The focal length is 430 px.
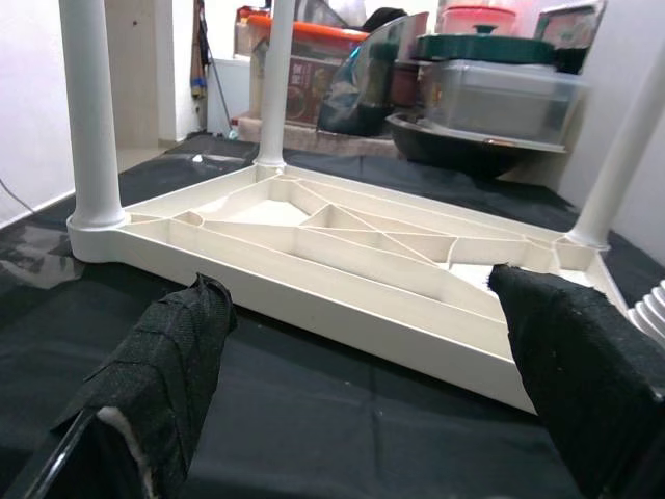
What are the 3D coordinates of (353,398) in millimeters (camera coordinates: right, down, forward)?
(9, 96, 278)

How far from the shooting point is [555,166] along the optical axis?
911 mm

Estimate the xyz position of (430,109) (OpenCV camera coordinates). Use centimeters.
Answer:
(21.1, -32.5, 98.8)

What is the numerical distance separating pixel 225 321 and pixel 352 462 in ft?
0.575

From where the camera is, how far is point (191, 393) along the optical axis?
0.253 ft

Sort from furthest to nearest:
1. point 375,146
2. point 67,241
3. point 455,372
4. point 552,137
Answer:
point 375,146, point 552,137, point 67,241, point 455,372

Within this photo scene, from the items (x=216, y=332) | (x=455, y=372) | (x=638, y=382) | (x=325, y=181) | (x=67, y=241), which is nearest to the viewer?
(x=638, y=382)

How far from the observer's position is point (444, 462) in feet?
0.803

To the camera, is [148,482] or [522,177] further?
[522,177]

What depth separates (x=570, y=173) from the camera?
86.2 cm

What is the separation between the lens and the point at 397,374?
30.4 centimetres

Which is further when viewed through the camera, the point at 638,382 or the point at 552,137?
the point at 552,137

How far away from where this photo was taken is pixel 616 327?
7.0 centimetres

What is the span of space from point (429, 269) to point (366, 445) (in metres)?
0.196

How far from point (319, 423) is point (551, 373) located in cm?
20.0

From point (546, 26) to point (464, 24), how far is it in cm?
24.8

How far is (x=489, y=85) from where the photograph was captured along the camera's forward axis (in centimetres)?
84.6

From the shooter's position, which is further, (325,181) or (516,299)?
(325,181)

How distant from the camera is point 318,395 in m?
0.277

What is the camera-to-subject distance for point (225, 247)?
38.9 centimetres

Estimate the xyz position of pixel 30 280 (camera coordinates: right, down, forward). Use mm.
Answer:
(-251, 24, 346)

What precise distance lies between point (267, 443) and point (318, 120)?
1.082 meters

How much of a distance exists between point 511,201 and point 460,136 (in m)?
0.173
